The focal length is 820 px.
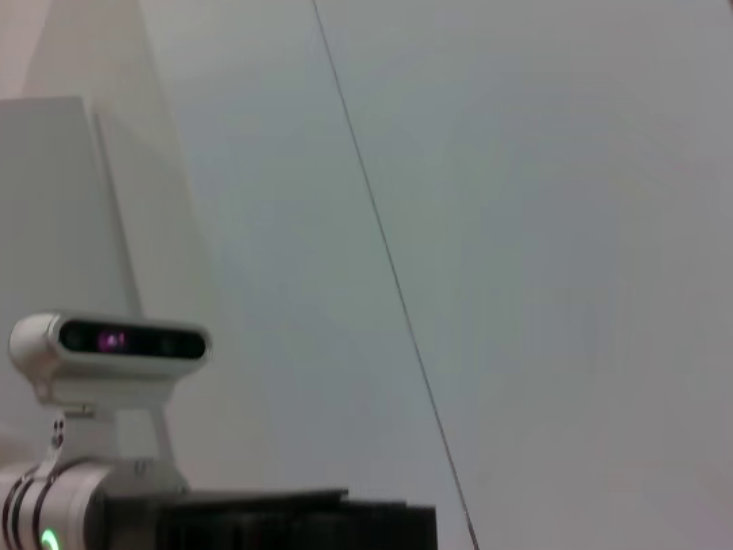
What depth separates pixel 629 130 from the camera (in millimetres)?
543

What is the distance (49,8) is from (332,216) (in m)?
0.998

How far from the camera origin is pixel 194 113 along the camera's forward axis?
1.049 m

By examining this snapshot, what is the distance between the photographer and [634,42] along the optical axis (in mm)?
532

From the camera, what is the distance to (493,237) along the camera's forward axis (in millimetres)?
650

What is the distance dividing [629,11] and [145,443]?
1022 millimetres

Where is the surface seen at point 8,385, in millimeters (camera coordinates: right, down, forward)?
(-541, 167, 1248)

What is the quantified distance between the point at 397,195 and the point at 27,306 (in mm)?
794

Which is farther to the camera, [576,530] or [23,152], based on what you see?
[23,152]

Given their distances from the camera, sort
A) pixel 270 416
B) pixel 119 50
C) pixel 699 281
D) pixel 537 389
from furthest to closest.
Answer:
1. pixel 119 50
2. pixel 270 416
3. pixel 537 389
4. pixel 699 281

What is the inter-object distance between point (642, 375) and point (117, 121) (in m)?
0.992

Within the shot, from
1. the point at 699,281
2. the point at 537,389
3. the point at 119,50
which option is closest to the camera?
the point at 699,281

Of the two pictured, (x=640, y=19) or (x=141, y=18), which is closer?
(x=640, y=19)

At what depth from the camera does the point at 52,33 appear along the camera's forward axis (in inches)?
60.15

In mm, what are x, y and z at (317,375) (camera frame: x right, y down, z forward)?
(-53, 109, 887)

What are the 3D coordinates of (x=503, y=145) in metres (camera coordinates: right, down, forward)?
(0.105, -0.099, 0.630)

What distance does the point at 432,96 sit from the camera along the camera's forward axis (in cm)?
68.5

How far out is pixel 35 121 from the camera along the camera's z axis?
137.7 cm

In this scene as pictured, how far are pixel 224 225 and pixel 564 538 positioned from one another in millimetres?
572

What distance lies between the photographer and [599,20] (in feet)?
1.807

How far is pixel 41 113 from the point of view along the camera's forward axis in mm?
1384

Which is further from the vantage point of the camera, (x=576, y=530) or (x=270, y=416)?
(x=270, y=416)

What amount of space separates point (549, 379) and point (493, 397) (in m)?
0.065
